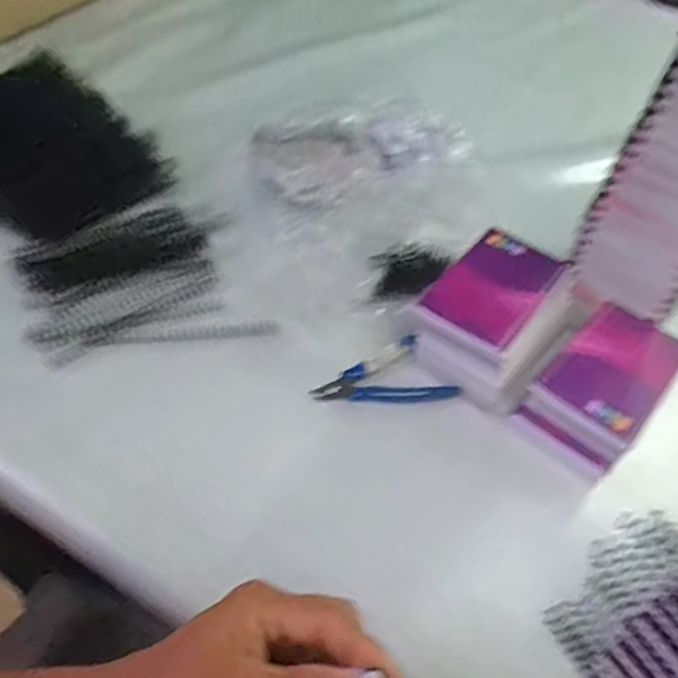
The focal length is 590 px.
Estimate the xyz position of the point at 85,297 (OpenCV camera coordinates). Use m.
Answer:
(-0.218, -0.035, 0.527)

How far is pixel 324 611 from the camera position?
0.26 metres

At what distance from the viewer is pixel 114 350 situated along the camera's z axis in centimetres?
50.3

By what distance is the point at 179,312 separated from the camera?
533 millimetres

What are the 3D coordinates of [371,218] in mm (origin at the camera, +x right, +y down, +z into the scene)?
(32, -112, 561)

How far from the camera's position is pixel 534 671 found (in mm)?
347

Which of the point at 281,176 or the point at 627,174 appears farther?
the point at 281,176

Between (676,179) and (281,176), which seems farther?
(281,176)

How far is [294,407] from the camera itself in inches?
18.76

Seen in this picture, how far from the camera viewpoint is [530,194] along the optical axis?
0.92 m

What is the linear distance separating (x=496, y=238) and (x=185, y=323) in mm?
280

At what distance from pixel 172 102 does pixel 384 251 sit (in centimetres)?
47.0

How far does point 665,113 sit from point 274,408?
0.35 metres

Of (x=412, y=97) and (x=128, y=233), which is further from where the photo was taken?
(x=412, y=97)

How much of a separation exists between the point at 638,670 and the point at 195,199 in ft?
1.87

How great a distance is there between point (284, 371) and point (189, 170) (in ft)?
1.00

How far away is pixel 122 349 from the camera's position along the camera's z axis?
1.662 ft

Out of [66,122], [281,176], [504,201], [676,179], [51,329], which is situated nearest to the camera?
[676,179]

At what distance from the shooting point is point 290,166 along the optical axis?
0.59 metres

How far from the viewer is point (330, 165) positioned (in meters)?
0.60

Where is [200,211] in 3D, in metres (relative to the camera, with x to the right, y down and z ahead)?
(-0.138, -0.127, 0.614)

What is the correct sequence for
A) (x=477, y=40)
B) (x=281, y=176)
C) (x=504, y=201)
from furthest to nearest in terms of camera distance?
(x=477, y=40) → (x=504, y=201) → (x=281, y=176)

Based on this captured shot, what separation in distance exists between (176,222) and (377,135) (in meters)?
0.22
